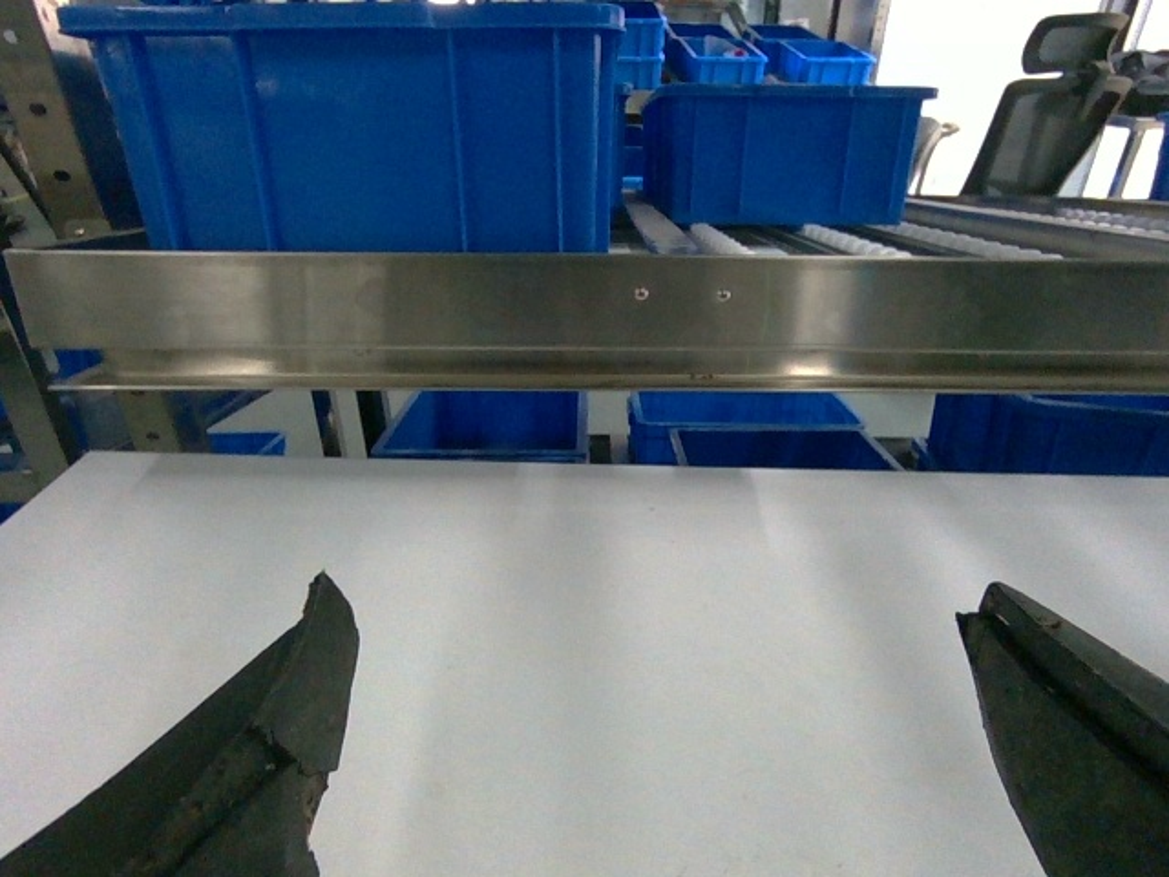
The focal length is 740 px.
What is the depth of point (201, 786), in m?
0.073
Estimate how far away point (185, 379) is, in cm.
56.4
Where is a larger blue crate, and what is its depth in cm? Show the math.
Pixel: (349, 119)
Edge pixels: (117, 126), (609, 126)
Size in the image = 609 - 117 = 492 px
True size ≈ 32.9 cm
Depth = focal length · true size / size in the image = 740 · 32.9 / 492 = 49.5 cm
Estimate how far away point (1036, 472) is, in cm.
88.5
